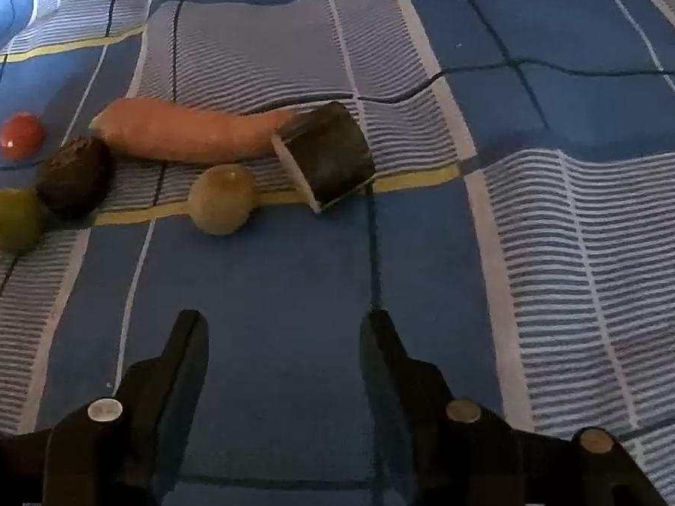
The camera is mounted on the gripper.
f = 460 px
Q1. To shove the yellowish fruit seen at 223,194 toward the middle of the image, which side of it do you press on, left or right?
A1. left

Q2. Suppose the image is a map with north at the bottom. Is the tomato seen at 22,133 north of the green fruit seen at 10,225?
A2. no

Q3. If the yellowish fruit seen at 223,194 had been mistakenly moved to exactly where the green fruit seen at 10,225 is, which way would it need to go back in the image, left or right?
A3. right

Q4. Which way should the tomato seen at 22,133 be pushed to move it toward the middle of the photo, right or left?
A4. right

